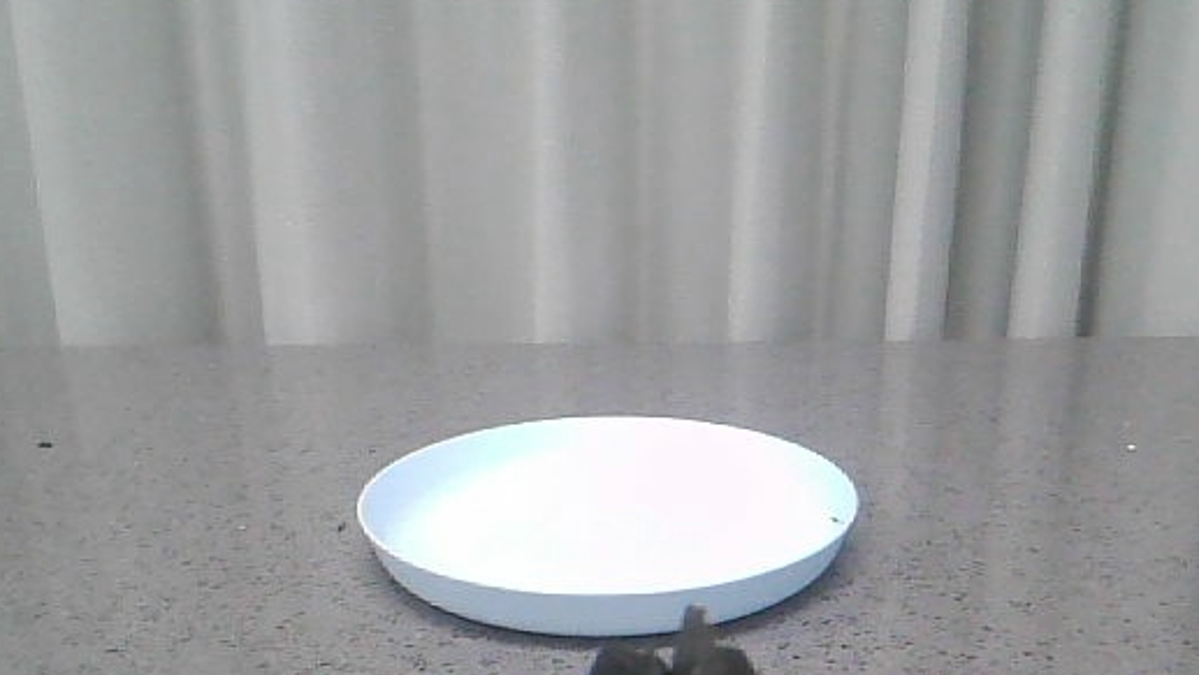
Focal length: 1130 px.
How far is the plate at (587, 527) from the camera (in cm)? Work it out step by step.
Physical span ≈ 17.5 cm
Edges: (368, 536), (855, 515)
Apparent span = √((855 − 368)² + (536 − 515)²) = 487 px
Distance = focal length × physical span / apparent span = 1130 × 17.5 / 487 = 40.6 cm
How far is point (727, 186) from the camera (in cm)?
73.4
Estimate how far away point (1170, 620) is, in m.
0.37
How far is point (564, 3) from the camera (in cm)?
67.4
